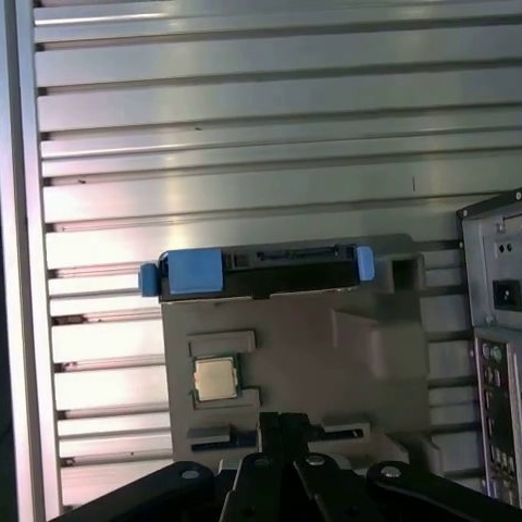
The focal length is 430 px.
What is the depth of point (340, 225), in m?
0.374
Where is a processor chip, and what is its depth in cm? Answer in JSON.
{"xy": [214, 380], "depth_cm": 34.6}
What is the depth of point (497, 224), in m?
0.338
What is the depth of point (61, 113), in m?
0.373
